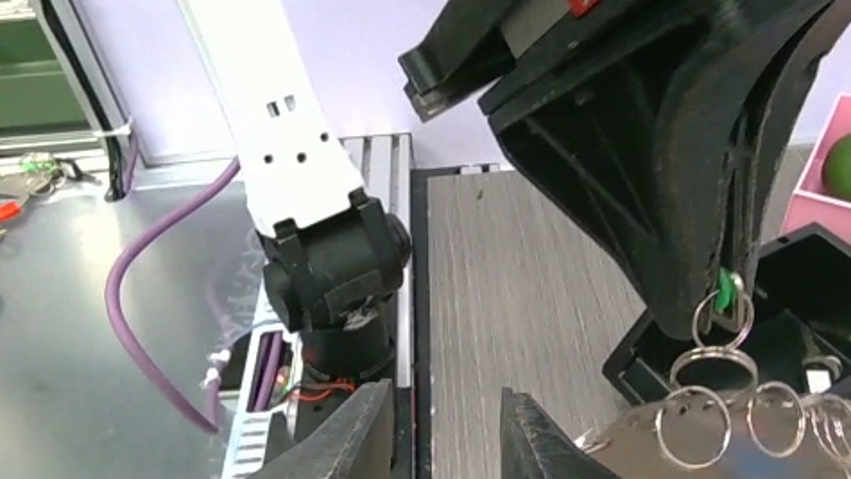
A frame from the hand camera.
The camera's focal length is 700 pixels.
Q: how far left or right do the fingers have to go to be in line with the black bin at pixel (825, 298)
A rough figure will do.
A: Seen from the wrist camera, the black bin is offset from the fingertips by 10 in to the right.
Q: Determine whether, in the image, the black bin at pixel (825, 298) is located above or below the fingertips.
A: The black bin at pixel (825, 298) appears above the fingertips in the image.
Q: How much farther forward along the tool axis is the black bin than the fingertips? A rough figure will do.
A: Looking down the gripper's axis, the fingertips are behind the black bin by 10 in.
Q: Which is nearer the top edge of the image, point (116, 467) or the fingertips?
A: The fingertips are nearer the top of the image than point (116, 467).
